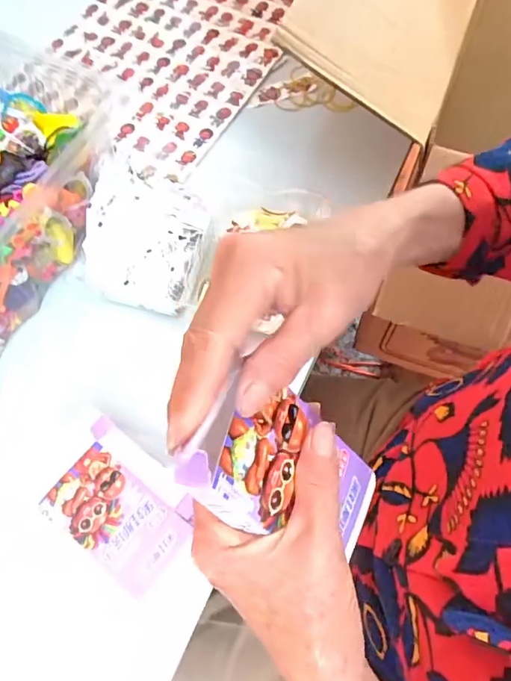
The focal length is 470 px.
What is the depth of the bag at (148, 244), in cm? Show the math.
Endpoints: (165, 180), (125, 305)
Real span ~ 13.5 cm
Span in the image = sqrt((165 - 125)**2 + (305 - 180)**2) = 131 px
Depth = focal length * real span / span in the image = 470 * 13.5 / 131 = 48.4 cm
